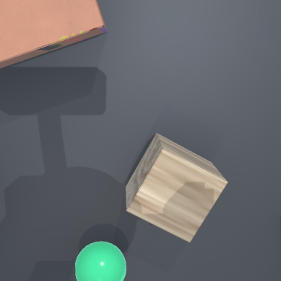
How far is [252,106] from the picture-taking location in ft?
0.952

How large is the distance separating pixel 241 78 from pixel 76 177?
0.147 metres

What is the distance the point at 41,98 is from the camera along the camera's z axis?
28.1 cm

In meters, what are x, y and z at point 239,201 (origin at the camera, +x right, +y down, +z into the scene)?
(0.080, 0.049, 0.307)

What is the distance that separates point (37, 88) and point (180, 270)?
18.8 centimetres

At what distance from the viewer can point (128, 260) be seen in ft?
1.029

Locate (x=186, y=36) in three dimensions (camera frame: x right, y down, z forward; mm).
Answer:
(34, -75, 276)

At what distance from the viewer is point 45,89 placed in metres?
0.280

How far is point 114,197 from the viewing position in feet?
0.988

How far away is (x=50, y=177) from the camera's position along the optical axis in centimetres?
29.5

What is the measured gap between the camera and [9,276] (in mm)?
312

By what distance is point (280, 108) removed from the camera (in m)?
0.291

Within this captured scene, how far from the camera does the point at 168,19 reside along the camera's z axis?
273mm

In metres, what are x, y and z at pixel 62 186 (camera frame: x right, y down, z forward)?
(-0.062, 0.037, 0.297)
